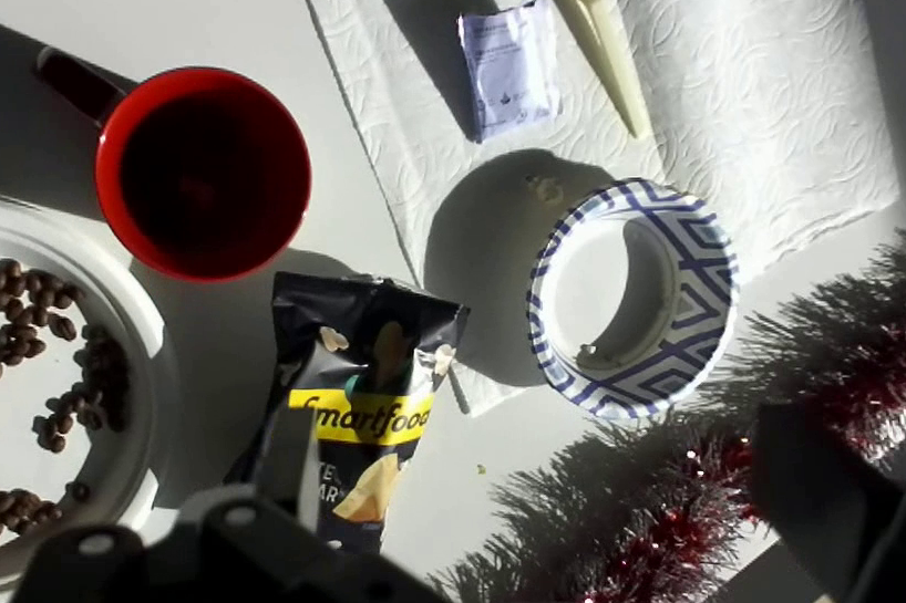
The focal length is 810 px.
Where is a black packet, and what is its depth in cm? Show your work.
Pixel: (367, 334)
Edge pixels: (273, 381), (422, 434)
Span in pixels = √((422 - 273)² + (434 - 381)²) = 158 px
Actual span ≈ 8.8 cm
Depth = focal length × actual span / span in pixels = 810 × 8.8 / 158 = 45.1 cm
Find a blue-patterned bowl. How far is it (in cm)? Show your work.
Pixel: (624, 384)
Edge pixels: (579, 407), (685, 195)
Span in pixels = √((685 - 579)² + (407 - 195)²) = 237 px
Actual span ≈ 14.3 cm
Depth = focal length × actual span / span in pixels = 810 × 14.3 / 237 = 48.9 cm
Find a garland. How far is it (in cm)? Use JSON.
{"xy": [879, 347], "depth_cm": 58.8}
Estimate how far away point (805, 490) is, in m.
0.140
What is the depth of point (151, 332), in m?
0.419
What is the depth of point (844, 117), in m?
0.548
